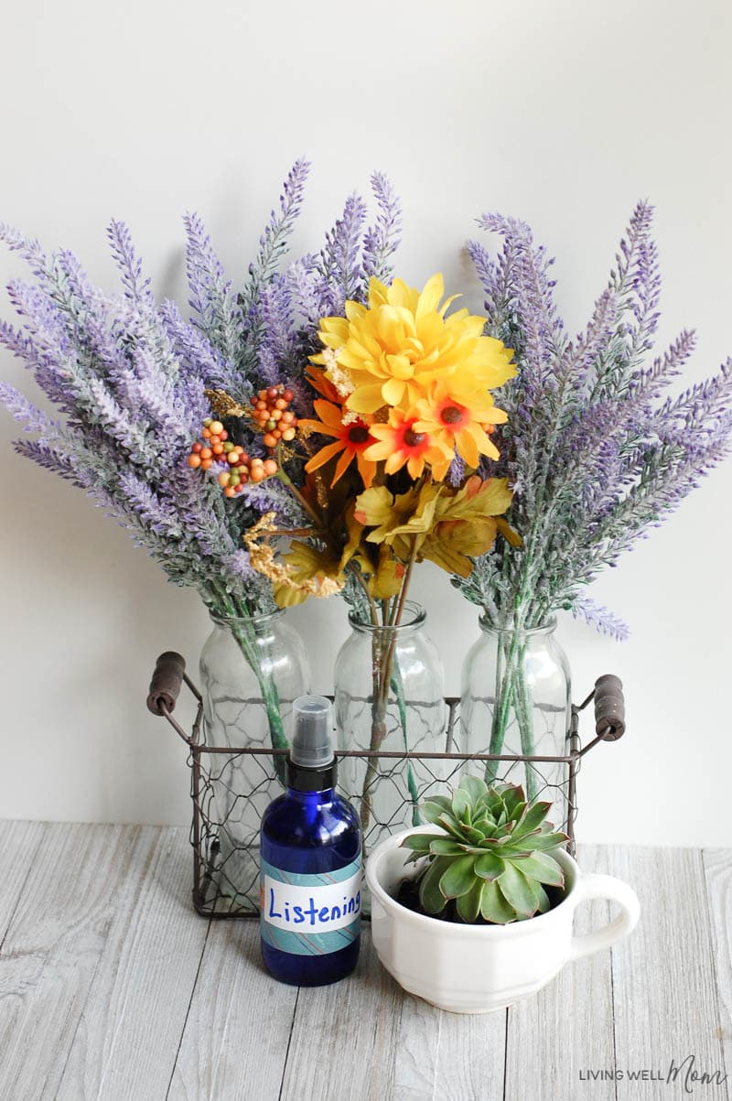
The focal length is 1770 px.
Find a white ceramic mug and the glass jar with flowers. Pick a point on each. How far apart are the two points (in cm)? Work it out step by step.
White ceramic mug: pixel (483, 947), depth ≈ 82.3 cm
Glass jar with flowers: pixel (393, 518), depth ≈ 82.9 cm
Difference across the image ≈ 20.4 cm
Depth difference = 82.9 − 82.3 = 0.6 cm
Distance = √(difference across the image² + depth difference²) = √(20.4² + 0.6²) = 20.4 cm
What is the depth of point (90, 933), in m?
0.93
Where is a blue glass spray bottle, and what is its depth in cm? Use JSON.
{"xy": [310, 861], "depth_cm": 85.4}
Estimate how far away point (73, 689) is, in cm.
100.0
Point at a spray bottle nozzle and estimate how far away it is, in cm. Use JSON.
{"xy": [312, 732], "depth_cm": 83.9}
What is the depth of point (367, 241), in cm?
86.0
